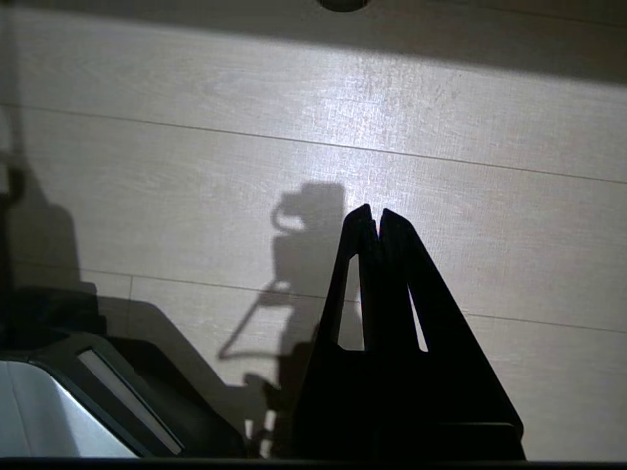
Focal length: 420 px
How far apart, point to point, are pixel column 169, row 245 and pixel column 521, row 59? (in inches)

Approx. 20.1 inches

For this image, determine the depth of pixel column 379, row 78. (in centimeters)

Approx. 52.7 centimeters

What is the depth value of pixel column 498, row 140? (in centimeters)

Approx. 52.3 centimeters

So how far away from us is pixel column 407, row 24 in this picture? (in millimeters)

Approx. 521 millimeters

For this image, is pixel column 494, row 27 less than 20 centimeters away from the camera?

Nope

